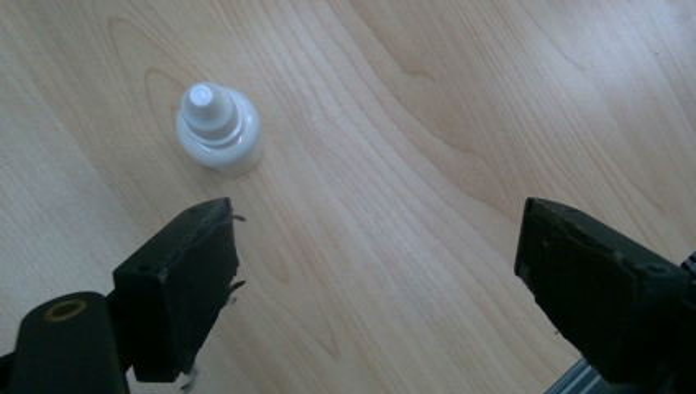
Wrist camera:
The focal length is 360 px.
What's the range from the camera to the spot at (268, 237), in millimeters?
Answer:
Around 183 mm.
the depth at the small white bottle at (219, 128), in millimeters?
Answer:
Around 113 mm.
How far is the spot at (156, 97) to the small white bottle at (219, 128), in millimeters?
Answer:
Around 85 mm.
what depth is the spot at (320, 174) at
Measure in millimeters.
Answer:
Around 190 mm.
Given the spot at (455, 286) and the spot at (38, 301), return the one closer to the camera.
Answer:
The spot at (38, 301).
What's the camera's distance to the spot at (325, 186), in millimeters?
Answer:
Around 190 mm.
